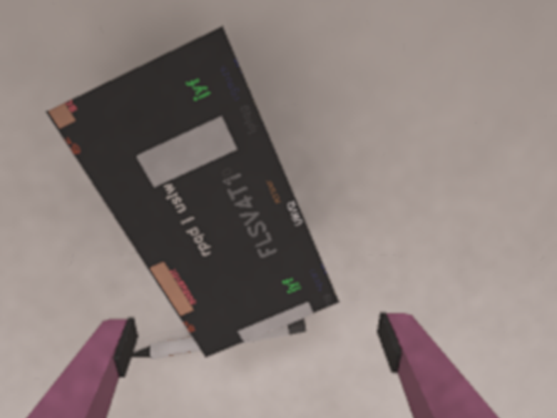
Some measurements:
> How do the box at 199,193 and the spot at 511,76 compare, which is closer to the camera? Reply in plain English.
Of the box at 199,193 and the spot at 511,76, the camera is closer to the box at 199,193.
> Does the spot at 315,405 lie farther from the camera than the marker at 188,345? True or false?
true
> How far into the scene is the spot at 288,40, counting from the camera? Reply in plain English.
From the viewpoint of this photo, the spot at 288,40 is 24.1 centimetres away.
> When you look at this picture and think about how far things are from the camera, which would you say is nearer, the spot at 477,173 or the spot at 393,39? Reply in plain English.
Between the spot at 477,173 and the spot at 393,39, the one more in the foreground is the spot at 393,39.
> The box at 199,193 to the marker at 188,345, how far? Reply in plain English.
The real-world distance between the box at 199,193 and the marker at 188,345 is approximately 16.4 centimetres.
